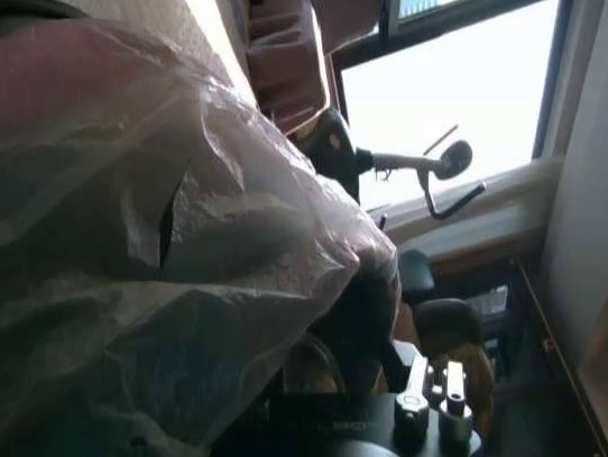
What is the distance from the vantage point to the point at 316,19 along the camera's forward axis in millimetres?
2351

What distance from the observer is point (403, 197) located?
3.585 m

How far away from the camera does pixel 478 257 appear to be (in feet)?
12.128

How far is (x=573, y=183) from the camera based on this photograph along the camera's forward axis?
2944 mm

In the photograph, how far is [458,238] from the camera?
3.680 metres

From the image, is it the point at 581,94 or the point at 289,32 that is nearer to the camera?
the point at 289,32

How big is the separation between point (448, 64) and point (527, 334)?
1915 millimetres

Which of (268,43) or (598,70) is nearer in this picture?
(268,43)

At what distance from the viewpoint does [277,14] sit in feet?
7.262

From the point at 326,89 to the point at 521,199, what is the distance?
7.564 feet

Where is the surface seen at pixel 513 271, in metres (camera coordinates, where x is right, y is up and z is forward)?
(2.036, -0.312, 3.547)

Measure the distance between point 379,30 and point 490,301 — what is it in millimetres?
2285

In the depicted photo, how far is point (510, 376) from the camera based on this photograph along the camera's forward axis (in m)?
3.120

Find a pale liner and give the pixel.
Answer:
[107,239]

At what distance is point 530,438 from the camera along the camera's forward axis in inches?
109.60

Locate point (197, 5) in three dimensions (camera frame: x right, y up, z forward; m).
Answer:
(-0.426, 0.671, 1.457)

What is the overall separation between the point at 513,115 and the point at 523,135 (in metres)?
0.217
